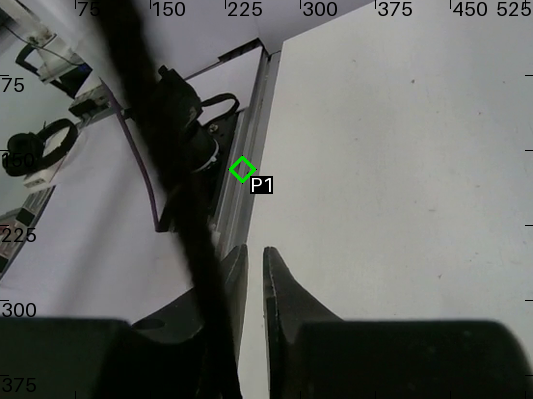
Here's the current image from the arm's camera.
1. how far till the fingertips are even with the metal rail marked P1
12.1 in
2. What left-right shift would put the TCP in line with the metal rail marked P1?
left by 1.4 in
